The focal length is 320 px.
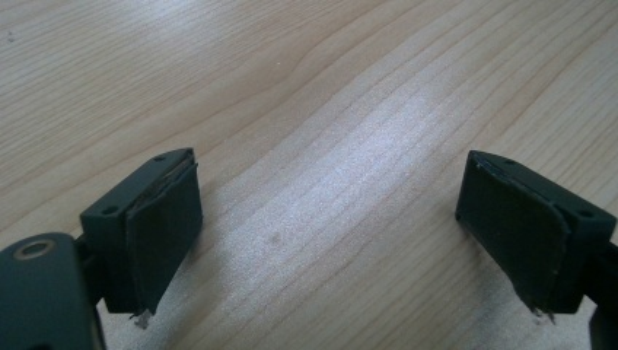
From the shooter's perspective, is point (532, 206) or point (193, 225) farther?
point (193, 225)

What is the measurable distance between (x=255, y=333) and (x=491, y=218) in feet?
0.23

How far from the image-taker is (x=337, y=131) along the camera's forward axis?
116mm

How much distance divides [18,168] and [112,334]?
69mm

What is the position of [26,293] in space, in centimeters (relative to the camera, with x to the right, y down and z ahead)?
(-4.6, 1.9, 5.1)

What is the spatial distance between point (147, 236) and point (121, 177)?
51 mm

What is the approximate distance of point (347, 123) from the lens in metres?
0.12

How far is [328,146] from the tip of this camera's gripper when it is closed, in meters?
0.01

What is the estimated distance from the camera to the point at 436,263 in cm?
9.9

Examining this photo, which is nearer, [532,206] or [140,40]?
[532,206]

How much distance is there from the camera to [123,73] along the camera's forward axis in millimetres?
125

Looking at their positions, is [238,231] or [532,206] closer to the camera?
[532,206]

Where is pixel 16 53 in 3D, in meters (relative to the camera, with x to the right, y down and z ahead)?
(-0.118, -0.049, 0.127)

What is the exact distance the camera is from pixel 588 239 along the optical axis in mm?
61

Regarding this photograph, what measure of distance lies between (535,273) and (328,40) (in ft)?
0.36

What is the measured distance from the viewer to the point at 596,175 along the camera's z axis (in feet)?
0.37

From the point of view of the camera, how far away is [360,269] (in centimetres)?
9.7

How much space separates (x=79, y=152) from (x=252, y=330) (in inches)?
3.37

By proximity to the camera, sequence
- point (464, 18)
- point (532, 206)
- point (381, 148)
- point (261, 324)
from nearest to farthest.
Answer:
1. point (532, 206)
2. point (261, 324)
3. point (381, 148)
4. point (464, 18)

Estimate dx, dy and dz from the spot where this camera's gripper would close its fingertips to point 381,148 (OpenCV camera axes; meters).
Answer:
(0.016, -0.012, 0.003)

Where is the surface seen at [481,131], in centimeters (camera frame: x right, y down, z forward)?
(6.5, -1.6, 11.9)

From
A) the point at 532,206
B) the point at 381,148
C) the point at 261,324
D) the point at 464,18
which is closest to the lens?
the point at 532,206

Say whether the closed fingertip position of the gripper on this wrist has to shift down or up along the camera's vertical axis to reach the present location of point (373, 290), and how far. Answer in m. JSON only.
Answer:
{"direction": "down", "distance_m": 0.033}

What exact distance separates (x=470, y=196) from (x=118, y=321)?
4.05 inches

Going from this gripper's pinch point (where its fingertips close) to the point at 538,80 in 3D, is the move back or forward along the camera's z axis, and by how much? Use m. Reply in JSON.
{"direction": "forward", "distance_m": 0.018}

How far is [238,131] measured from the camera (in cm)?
11.5

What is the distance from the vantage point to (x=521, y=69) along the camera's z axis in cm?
13.2
